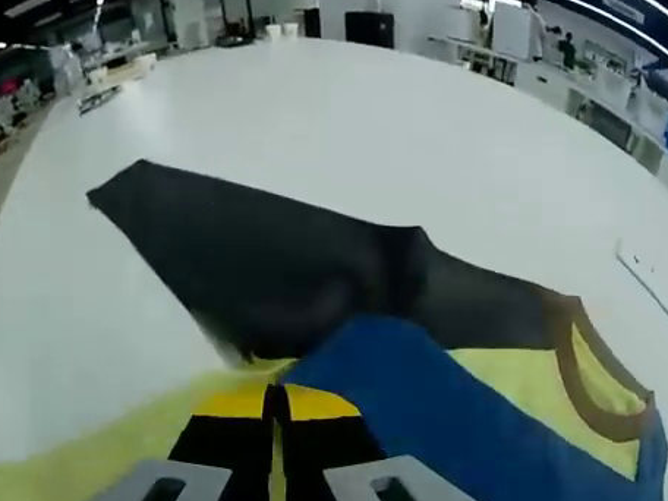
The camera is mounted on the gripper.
I need to know which of pixel column 434, row 213 and pixel column 188, row 103 is farther from the camera.
pixel column 188, row 103
Please tell me the depth of pixel column 446, row 240 as seen from the camera. [centimetres] Digits only.
23.1
Which one's nearer, pixel column 113, row 205 or pixel column 459, row 261?
pixel column 459, row 261
What's the 3D distance pixel column 517, row 372 to pixel column 434, row 213, in centimetres? Digits only.
14.8
What distance is pixel column 517, row 372 from the camera at, in centimetres? Digits only.
15.0
Can you tell how far pixel column 424, row 309 is from the camera, in centimetres? Digits only.
17.6
In the actual world, pixel column 424, row 309 is how far from pixel column 113, row 205, in centimetres? Digits only.
29.2
